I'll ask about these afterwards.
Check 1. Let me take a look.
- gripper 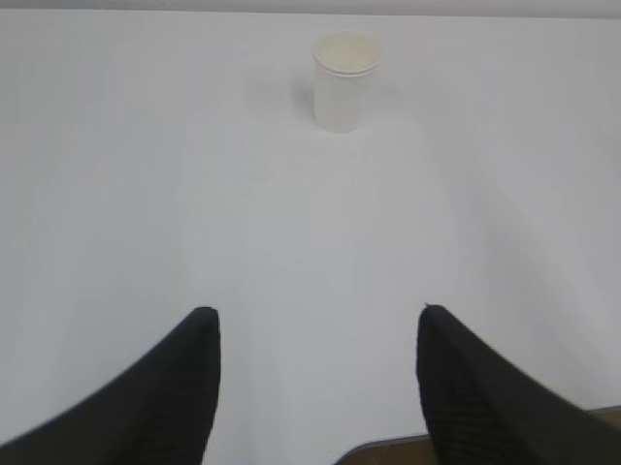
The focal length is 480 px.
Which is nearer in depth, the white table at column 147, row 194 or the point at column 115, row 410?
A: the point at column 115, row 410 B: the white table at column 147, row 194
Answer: A
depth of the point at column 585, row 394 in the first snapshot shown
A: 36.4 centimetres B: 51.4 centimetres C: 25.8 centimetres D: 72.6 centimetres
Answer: A
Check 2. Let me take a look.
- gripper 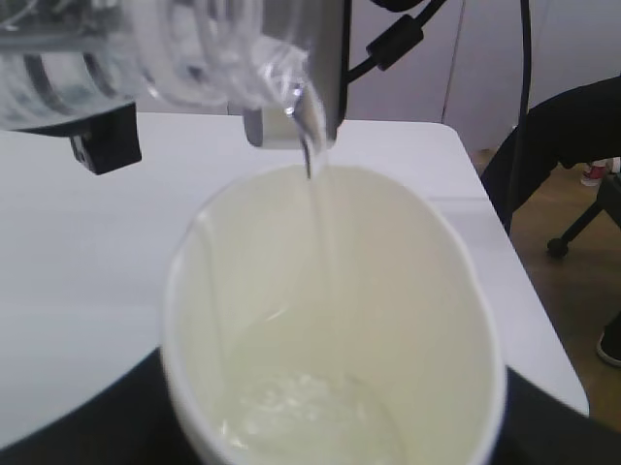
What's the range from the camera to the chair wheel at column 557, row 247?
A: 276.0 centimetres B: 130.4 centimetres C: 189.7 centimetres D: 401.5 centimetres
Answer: B
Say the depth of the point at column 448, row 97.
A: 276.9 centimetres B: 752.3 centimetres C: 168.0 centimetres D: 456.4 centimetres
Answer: C
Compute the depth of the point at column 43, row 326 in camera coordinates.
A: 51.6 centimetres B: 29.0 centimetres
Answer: B
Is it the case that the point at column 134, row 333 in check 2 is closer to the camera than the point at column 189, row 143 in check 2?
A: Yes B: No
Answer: A
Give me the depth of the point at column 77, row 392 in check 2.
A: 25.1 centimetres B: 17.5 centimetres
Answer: A
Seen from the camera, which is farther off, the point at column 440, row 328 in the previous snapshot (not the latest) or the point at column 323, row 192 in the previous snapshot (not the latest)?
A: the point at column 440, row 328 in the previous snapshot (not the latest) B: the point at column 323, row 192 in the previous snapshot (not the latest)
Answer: B
